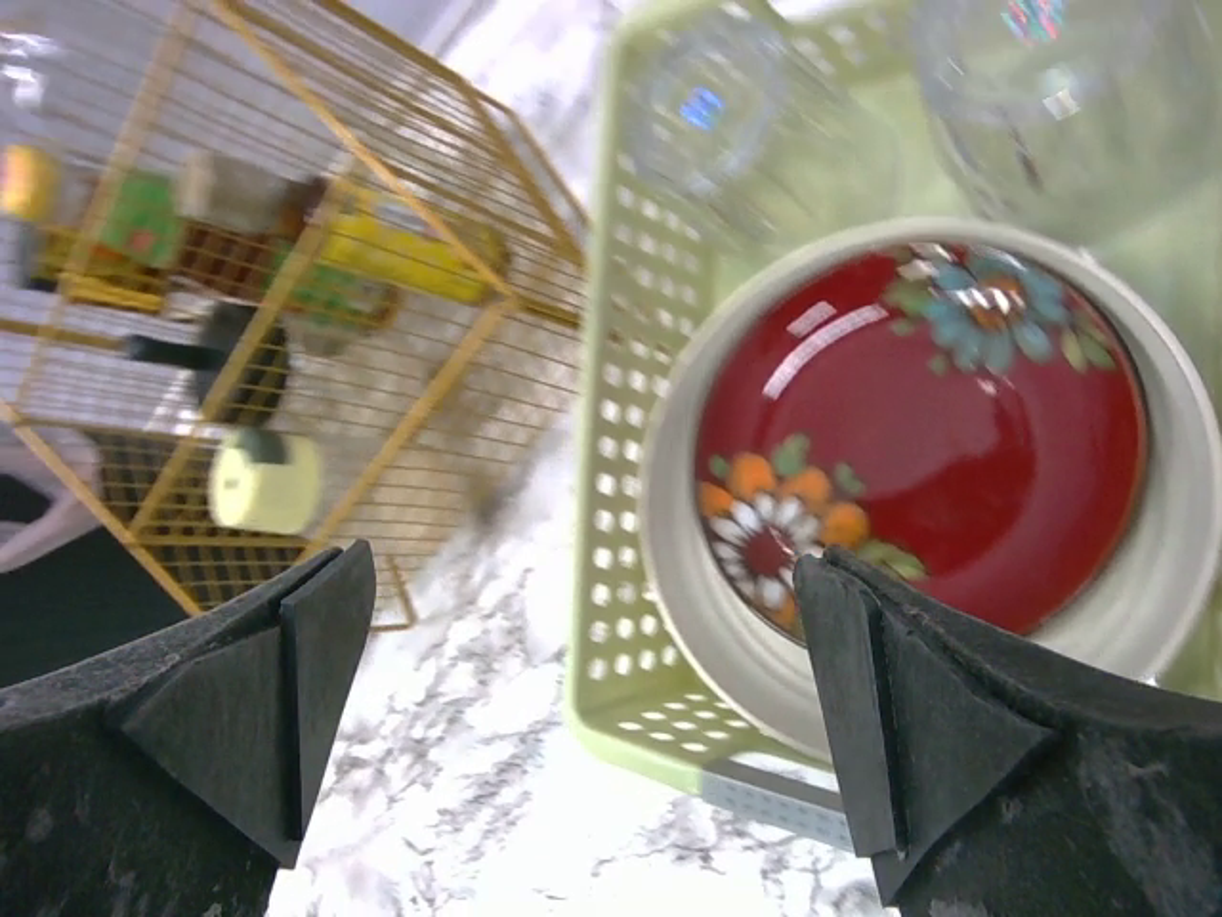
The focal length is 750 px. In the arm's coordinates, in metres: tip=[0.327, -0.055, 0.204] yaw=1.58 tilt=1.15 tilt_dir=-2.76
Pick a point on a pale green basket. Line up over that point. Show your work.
Pale green basket: at (642, 711)
Where the gripper would land: (906, 564)
Gap right in the image: about -0.088 m
Gap up in the image: about -0.056 m
Image right, in the arm's axes = (cos(yaw), sin(yaw)) = (cos(1.58), sin(1.58)) = (-0.009, 1.000)
Image up, in the arm's axes = (-sin(yaw), cos(yaw)) = (-1.000, -0.009)
Move = gap right * image right + gap up * image up = -0.088 * (-0.009, 1.000) + (-0.056) * (-1.000, -0.009) = (0.057, -0.087) m
New position = tip + move = (0.327, -0.055) + (0.057, -0.087) = (0.384, -0.142) m
Length of the move = sqrt(0.057^2 + (-0.087)^2) = 0.104 m
Lined up before moving (within 0.02 m)? 0.104 >= 0.02, so no
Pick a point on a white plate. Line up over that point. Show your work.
White plate: at (1131, 621)
Where the gripper would land: (906, 564)
Gap right in the image: about 0.075 m
Gap up in the image: about -0.020 m
Image right, in the arm's axes = (cos(yaw), sin(yaw)) = (cos(1.58), sin(1.58)) = (-0.009, 1.000)
Image up, in the arm's axes = (-sin(yaw), cos(yaw)) = (-1.000, -0.009)
Move = gap right * image right + gap up * image up = 0.075 * (-0.009, 1.000) + (-0.020) * (-1.000, -0.009) = (0.019, 0.075) m
New position = tip + move = (0.327, -0.055) + (0.019, 0.075) = (0.346, 0.020) m
Length of the move = sqrt(0.019^2 + 0.075^2) = 0.077 m
Lined up before moving (within 0.02 m)? 0.077 >= 0.02, so no
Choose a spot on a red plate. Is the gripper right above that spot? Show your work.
Red plate: at (930, 411)
Where the gripper would land: (906, 564)
Gap right in the image: about 0.024 m
Gap up in the image: about 0.052 m
Image right, in the arm's axes = (cos(yaw), sin(yaw)) = (cos(1.58), sin(1.58)) = (-0.009, 1.000)
Image up, in the arm's axes = (-sin(yaw), cos(yaw)) = (-1.000, -0.009)
Move = gap right * image right + gap up * image up = 0.024 * (-0.009, 1.000) + 0.052 * (-1.000, -0.009) = (-0.052, 0.024) m
New position = tip + move = (0.327, -0.055) + (-0.052, 0.024) = (0.275, -0.031) m
Length of the move = sqrt((-0.052)^2 + 0.024^2) = 0.057 m
Lined up (within 0.02 m)? 0.057 >= 0.02, so no
